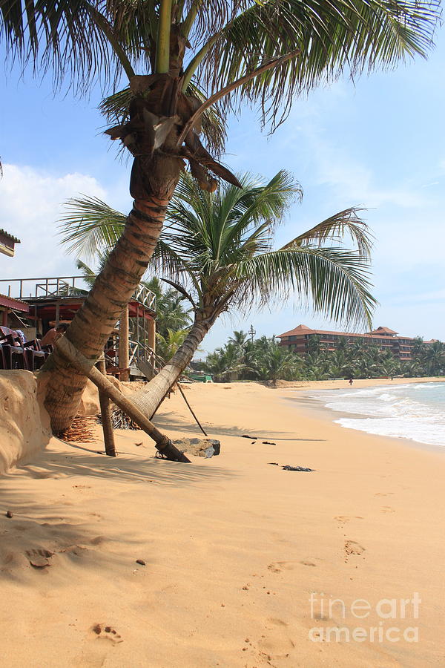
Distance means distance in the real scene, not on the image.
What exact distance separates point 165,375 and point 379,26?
534 centimetres

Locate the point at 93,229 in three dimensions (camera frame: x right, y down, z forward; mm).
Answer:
(-2443, -1978, 8203)

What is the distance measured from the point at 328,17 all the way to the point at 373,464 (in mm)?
5694

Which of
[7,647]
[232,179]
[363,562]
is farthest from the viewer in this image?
[232,179]

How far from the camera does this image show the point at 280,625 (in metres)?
1.68

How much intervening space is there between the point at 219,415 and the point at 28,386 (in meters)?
10.4

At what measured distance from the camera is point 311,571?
85.2 inches

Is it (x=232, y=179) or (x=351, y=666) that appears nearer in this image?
(x=351, y=666)

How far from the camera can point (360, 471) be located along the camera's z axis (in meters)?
5.55

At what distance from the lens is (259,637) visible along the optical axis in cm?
159

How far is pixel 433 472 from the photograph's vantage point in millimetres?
5832

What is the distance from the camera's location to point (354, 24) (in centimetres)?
493

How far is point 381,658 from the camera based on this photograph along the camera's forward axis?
5.09ft

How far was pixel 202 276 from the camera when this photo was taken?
27.6ft

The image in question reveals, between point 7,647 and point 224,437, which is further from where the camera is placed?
point 224,437

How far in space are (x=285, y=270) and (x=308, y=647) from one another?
7307mm

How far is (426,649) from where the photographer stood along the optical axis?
5.32 ft

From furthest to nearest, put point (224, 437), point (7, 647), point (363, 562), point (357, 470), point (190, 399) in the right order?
point (190, 399), point (224, 437), point (357, 470), point (363, 562), point (7, 647)

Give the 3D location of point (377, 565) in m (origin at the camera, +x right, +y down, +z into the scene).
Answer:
(0.83, 1.24, 2.32)

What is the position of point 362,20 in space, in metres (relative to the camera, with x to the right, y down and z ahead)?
(1.46, -3.27, 4.51)

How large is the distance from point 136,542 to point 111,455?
7.91 ft

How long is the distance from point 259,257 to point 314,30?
3962 millimetres

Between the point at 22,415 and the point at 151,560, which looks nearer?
the point at 151,560
